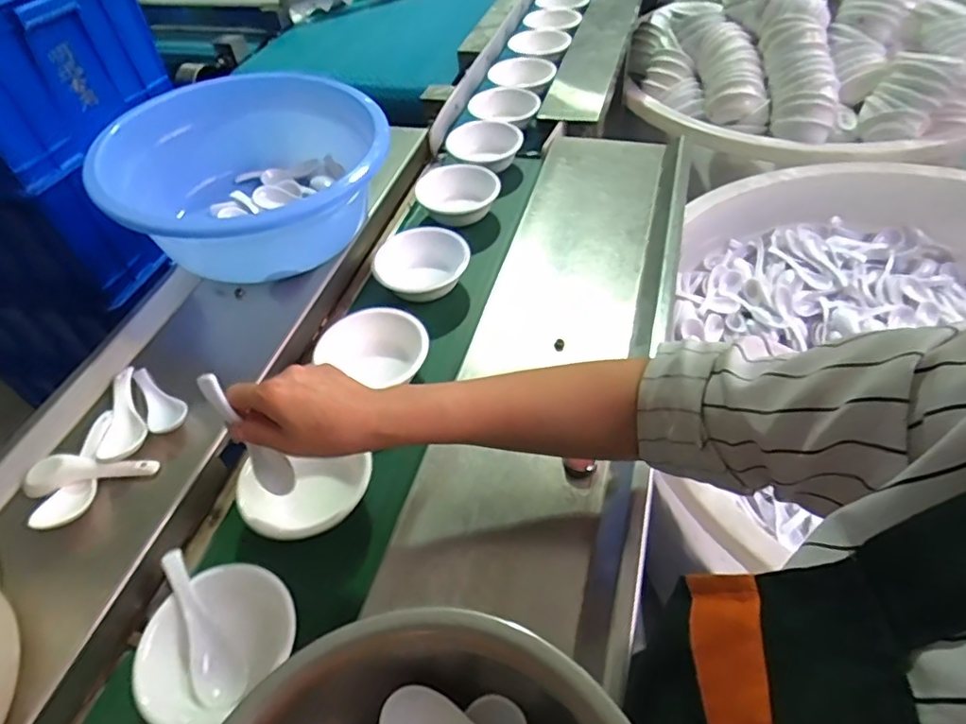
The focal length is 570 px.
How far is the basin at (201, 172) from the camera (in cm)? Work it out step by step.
Edges: (81, 172), (379, 170)
Physical span ≈ 38.3 cm
Span in the image = √((379 - 81)² + (172 - 170)²) = 298 px
Distance = focal length × physical span / span in the image = 570 × 38.3 / 298 = 73.3 cm
